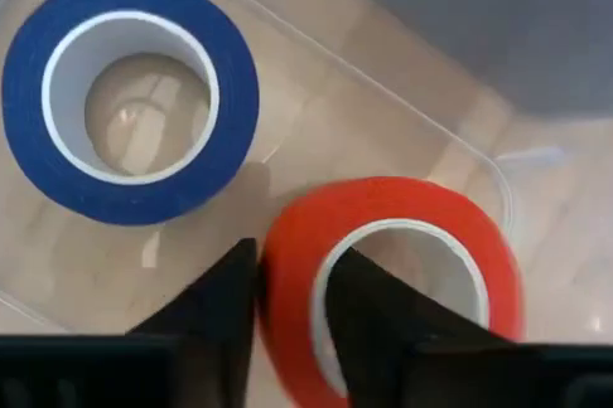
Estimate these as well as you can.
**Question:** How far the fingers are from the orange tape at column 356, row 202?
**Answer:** 25 mm

